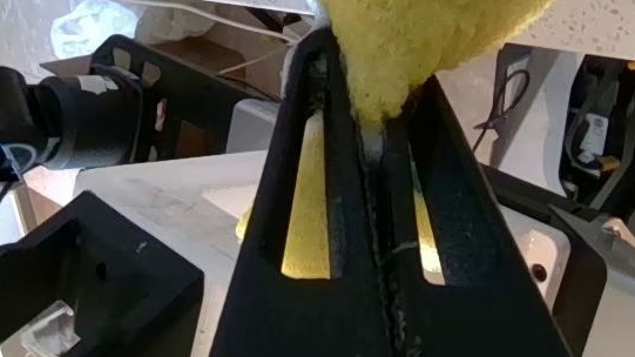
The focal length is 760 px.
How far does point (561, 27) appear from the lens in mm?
385

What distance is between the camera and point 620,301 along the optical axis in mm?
439

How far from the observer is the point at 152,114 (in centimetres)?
69.4

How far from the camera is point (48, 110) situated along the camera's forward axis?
2.080 ft

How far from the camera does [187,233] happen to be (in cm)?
34.8

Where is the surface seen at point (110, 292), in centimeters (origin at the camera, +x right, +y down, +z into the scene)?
(-8.9, 4.8, 32.8)

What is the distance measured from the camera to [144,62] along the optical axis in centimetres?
70.5

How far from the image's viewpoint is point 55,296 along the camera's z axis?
360mm

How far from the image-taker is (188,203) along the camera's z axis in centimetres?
37.8

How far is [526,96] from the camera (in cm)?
116.9
